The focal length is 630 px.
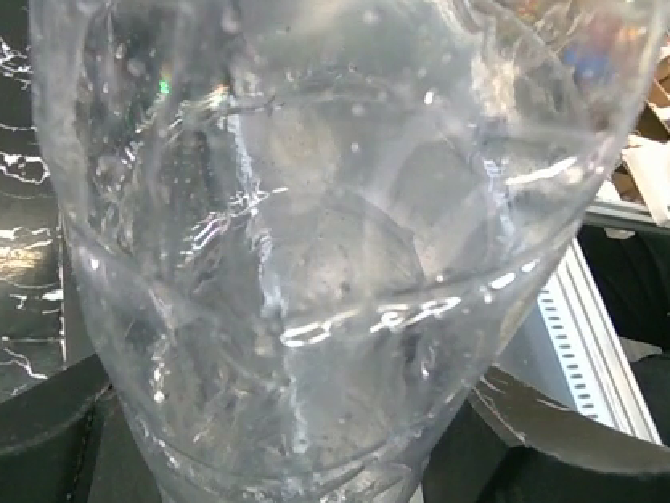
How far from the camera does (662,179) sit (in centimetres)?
91.7

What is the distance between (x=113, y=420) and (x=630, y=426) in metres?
0.729

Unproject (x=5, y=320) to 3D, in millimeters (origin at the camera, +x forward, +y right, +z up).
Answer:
(405, -218, -46)

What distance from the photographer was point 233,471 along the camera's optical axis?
0.088 metres

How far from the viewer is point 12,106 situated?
0.481 m

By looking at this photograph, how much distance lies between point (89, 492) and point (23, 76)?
0.510 meters

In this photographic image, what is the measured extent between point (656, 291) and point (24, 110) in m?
0.913

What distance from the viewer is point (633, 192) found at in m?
0.936

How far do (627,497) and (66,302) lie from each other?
43.7cm

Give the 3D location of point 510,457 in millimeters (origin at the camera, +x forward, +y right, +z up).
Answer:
(75, 21, -24)

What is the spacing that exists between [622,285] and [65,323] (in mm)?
848

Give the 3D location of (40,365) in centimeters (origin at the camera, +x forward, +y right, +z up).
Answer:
(40.3, -19.4, -7.5)

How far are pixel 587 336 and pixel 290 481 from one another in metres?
0.714

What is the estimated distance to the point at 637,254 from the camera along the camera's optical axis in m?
0.969

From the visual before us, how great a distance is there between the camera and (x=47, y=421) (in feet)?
0.246

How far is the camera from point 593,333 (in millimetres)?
746

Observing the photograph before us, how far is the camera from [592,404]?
2.240 feet

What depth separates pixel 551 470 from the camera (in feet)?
0.210
